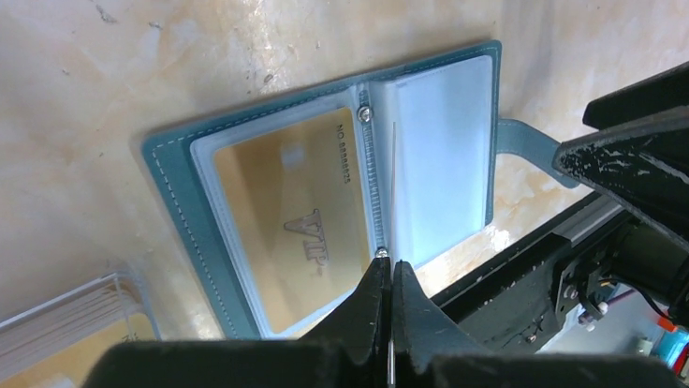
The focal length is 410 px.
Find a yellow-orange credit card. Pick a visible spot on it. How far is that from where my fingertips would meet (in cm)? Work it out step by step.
Where the fingertips would meet: pixel (390, 272), depth: about 14.9 cm
Yellow-orange credit card: pixel (288, 171), depth: about 15.4 cm
Ahead = object depth - fingertip depth = 15.4 - 14.9 = 0.5 cm
Right of the fingertips: about -3.9 cm
Down from the fingertips: about -3.7 cm
Total distance = sqrt(ahead^2 + right^2 + down^2) = sqrt(0.5^2 + (-3.9)^2 + (-3.7)^2) = 5.4 cm
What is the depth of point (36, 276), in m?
0.12
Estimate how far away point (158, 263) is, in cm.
14.1
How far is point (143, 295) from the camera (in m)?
0.14
